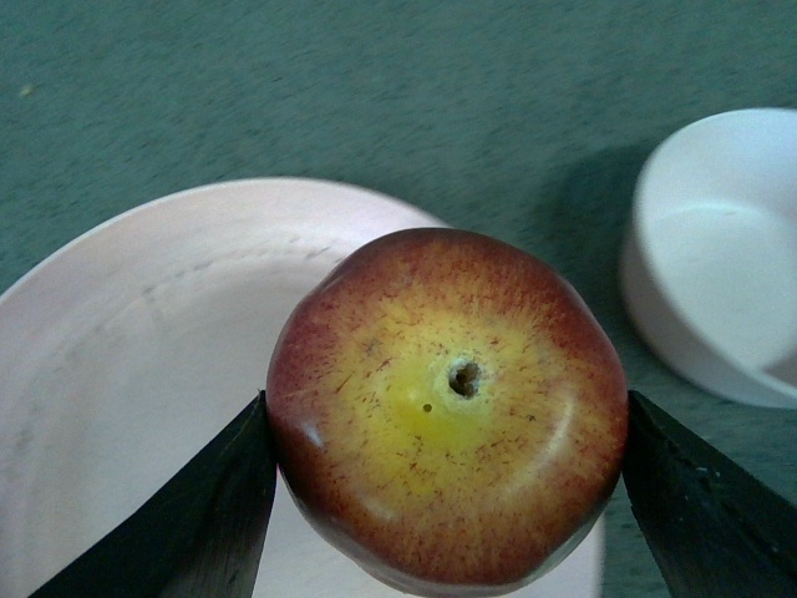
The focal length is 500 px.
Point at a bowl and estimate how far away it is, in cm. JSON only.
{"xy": [710, 249], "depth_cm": 22.1}
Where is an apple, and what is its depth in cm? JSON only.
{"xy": [446, 399], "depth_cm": 8.3}
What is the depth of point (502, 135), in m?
0.26
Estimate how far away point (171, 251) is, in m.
0.21
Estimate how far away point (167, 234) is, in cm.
20.4
